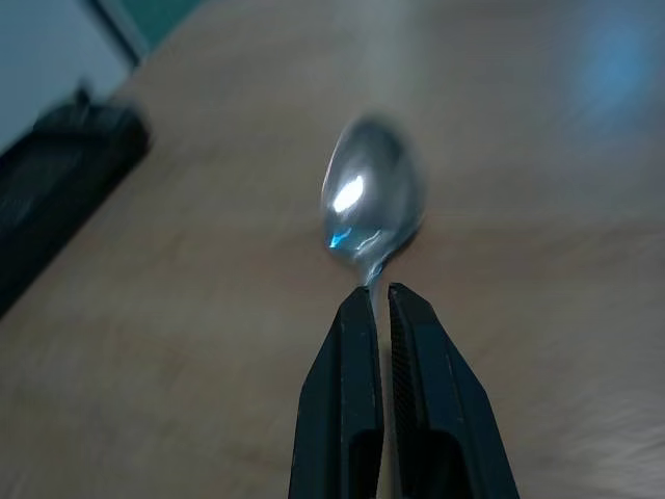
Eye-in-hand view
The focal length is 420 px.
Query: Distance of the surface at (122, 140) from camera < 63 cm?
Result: yes
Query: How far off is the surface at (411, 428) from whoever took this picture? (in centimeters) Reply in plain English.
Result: It's roughly 6.8 cm from the lens.
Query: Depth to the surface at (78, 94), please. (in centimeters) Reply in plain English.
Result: It's roughly 28.0 cm from the lens.
